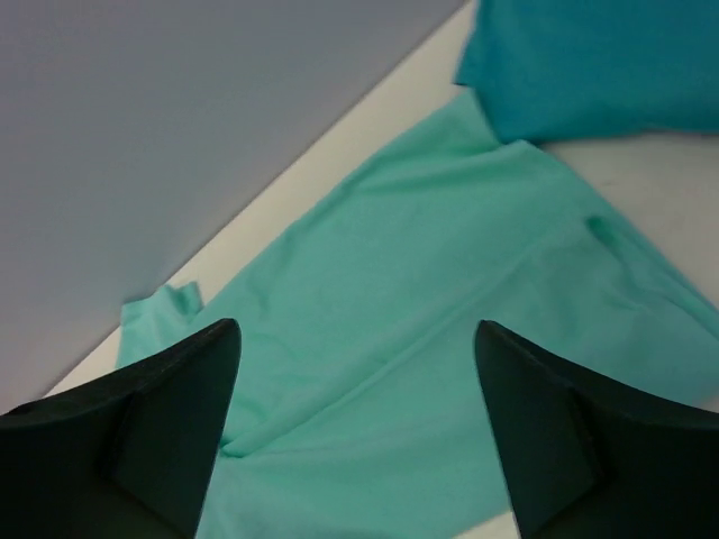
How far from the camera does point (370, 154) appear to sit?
43.2cm

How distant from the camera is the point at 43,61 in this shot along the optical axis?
341 millimetres

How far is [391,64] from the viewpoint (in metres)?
0.45

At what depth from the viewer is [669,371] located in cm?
24.5

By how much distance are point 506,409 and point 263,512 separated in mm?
320

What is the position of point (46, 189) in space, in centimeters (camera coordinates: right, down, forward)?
(-29.9, -7.6, 42.0)

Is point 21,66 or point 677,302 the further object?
point 21,66

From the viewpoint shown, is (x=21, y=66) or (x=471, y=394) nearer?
(x=471, y=394)

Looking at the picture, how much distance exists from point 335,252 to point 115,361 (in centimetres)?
36.1

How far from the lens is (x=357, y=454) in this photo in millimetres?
335

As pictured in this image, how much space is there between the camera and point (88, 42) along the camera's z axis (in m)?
0.34

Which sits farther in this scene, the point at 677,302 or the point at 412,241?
the point at 412,241

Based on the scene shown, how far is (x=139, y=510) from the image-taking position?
0.273 feet

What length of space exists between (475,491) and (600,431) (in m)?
0.24

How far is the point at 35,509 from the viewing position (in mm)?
60

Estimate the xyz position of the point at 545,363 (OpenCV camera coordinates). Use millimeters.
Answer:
(43, 22, 100)

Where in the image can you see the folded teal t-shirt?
(584, 67)

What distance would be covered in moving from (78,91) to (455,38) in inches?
13.35
